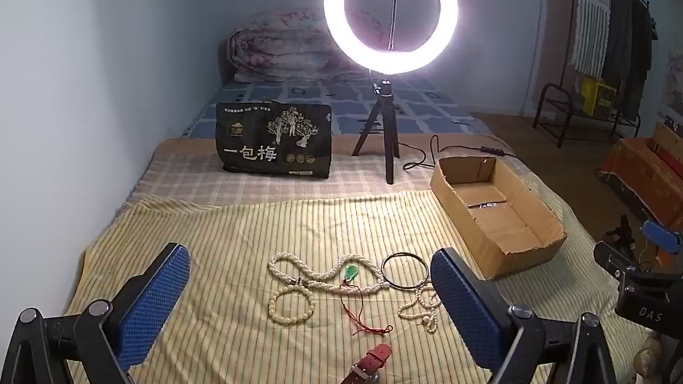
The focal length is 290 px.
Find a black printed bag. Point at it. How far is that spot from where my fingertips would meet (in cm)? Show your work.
Where the fingertips would meet: at (307, 240), depth ≈ 13.1 cm
Black printed bag: at (258, 136), depth ≈ 57.0 cm
Forward = object depth - fingertip depth = 57.0 - 13.1 = 43.9 cm
Right of the fingertips ≈ -9.8 cm
Down from the fingertips ≈ -9.0 cm
Straight-line distance = √(forward² + right² + down²) = √(43.9² + (-9.8)² + (-9.0)²) = 45.9 cm
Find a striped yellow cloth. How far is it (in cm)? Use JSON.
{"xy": [218, 359], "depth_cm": 26.7}
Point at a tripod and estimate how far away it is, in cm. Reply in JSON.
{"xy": [383, 89], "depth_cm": 54.6}
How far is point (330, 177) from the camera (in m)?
0.591
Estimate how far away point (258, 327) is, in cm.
31.0
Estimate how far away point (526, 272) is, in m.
0.344
